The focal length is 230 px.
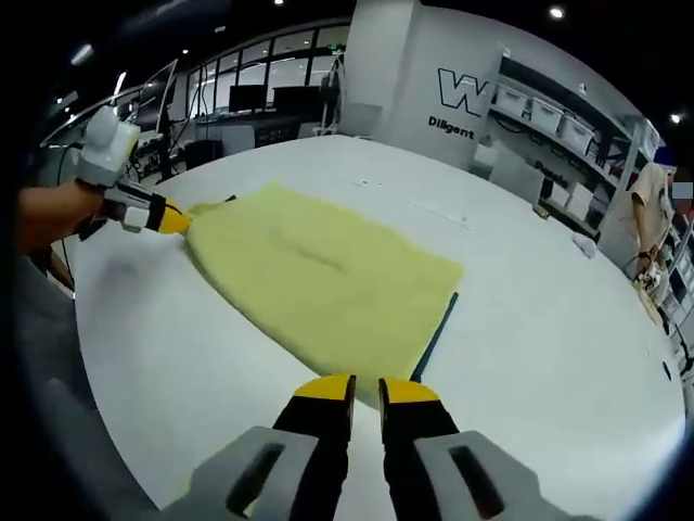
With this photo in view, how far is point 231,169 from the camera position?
48.1 centimetres

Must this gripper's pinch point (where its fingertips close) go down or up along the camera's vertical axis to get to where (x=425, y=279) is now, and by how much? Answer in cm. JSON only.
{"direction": "up", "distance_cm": 4.6}

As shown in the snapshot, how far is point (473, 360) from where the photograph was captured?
18.8 cm

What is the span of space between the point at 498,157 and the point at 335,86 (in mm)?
1802

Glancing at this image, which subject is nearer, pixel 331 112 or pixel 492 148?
pixel 492 148

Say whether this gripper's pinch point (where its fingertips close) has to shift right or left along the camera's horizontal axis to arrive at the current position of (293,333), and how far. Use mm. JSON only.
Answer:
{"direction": "left", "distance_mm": 68}

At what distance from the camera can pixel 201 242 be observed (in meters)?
0.23

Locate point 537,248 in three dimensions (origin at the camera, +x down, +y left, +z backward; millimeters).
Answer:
(-55, -423, -420)

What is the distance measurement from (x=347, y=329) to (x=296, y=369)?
5.9 centimetres

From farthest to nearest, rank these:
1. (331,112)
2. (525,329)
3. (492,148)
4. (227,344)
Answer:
(331,112), (492,148), (525,329), (227,344)

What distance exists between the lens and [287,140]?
6.647 ft

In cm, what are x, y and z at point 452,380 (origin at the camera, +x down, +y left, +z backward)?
(9.5, -8.2, -17.2)

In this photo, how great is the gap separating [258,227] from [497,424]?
0.35 metres

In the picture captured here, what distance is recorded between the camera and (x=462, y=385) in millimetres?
168

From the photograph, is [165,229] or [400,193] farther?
[400,193]

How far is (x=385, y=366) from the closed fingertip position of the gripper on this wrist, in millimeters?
53

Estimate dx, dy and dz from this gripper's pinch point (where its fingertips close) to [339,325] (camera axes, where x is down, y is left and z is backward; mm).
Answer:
(-7, 28, -74)

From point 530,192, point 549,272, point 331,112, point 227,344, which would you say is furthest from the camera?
point 331,112

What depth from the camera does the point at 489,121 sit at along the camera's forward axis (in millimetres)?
1721

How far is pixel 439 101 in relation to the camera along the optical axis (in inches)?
73.10

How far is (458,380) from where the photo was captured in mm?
172

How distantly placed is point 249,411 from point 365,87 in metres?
2.66

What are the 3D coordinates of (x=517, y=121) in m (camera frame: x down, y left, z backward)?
(-1.250, -1.320, -1.245)

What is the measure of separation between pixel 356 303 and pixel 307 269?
6.7cm

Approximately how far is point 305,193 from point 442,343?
1.127 ft

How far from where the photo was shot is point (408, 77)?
182.0 centimetres
